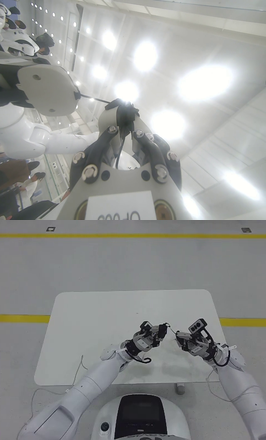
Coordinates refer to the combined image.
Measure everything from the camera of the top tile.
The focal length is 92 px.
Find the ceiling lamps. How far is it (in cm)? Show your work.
Position in the image: (145, 55)
Edges: (137, 48), (153, 66)
Apparent span = sqrt((153 - 137)^2 + (66 - 48)^2) = 24 px
Real span: about 105.1 cm
Distance = focal length * real span / apparent span = 92 * 105.1 / 24 = 402.9 cm
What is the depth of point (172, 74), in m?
3.724
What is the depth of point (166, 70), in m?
3.750
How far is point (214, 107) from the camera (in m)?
3.602
